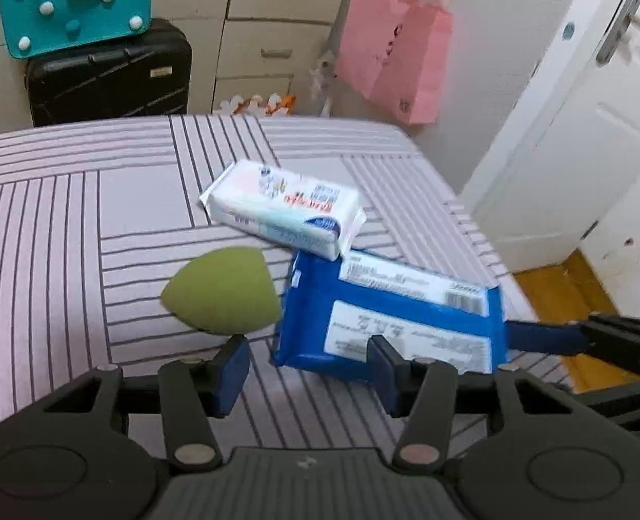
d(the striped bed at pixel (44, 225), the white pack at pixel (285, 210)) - 6 inches
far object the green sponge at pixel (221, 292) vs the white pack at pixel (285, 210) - the white pack
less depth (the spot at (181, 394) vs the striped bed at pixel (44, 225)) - the spot at (181, 394)
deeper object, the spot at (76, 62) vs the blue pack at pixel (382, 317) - the spot at (76, 62)
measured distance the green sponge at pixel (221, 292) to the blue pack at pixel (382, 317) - 3 inches
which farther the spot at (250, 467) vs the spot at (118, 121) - the spot at (118, 121)
